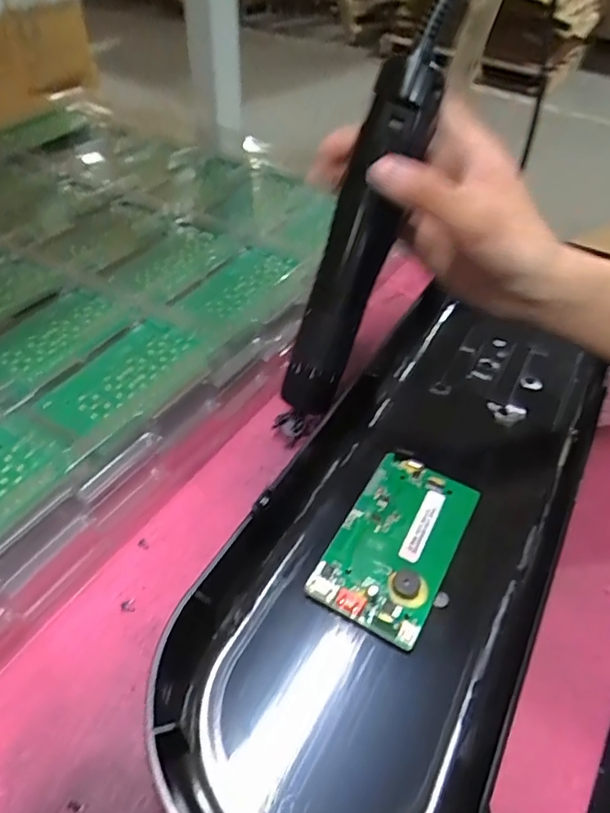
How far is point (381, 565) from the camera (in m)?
0.303
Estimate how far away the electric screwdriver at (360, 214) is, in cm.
31.3
